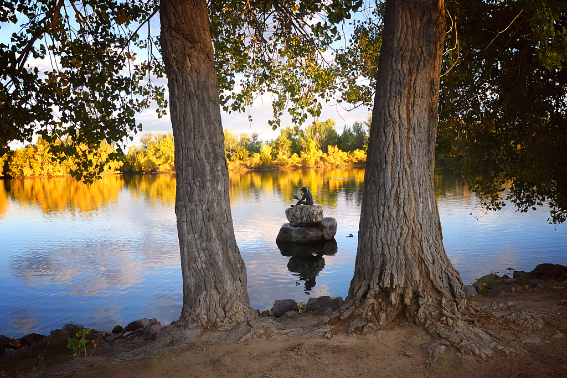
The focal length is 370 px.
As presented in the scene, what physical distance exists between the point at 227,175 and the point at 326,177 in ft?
116

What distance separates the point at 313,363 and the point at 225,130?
78.7 metres

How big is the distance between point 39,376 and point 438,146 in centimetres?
671

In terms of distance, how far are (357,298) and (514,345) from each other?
4.55 feet

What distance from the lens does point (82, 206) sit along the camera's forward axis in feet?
75.5

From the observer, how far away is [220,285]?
401 cm

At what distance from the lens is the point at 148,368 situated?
3291mm

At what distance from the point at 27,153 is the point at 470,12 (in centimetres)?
6368

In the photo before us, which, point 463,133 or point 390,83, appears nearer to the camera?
point 390,83

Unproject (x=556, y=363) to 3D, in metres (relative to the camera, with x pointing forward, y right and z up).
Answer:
(2.93, 2.15, -1.38)

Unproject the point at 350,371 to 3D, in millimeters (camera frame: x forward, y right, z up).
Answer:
(3010, 541, -1476)

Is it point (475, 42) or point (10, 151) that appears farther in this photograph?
point (475, 42)

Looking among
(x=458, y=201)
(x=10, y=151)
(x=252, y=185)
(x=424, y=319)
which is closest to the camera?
(x=424, y=319)

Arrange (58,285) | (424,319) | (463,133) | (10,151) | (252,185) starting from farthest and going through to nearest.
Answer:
(252,185) > (58,285) > (463,133) > (10,151) > (424,319)

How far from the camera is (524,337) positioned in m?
3.34

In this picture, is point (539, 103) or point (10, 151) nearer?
point (10, 151)

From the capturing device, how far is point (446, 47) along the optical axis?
5.85 meters

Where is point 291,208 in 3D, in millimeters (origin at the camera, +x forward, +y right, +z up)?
(12594, 272, -676)

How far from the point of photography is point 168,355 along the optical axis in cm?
349

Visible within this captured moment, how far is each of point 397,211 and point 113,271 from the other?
838cm

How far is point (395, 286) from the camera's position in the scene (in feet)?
12.0

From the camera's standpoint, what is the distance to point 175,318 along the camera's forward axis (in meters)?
6.68

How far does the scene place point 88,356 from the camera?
13.5 feet
